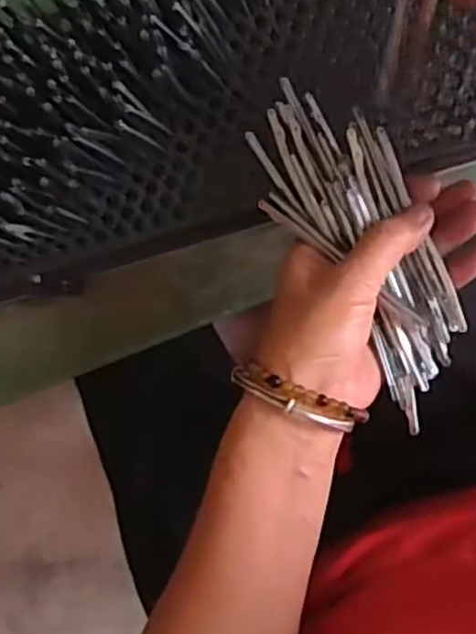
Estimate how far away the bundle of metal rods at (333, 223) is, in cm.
36.2
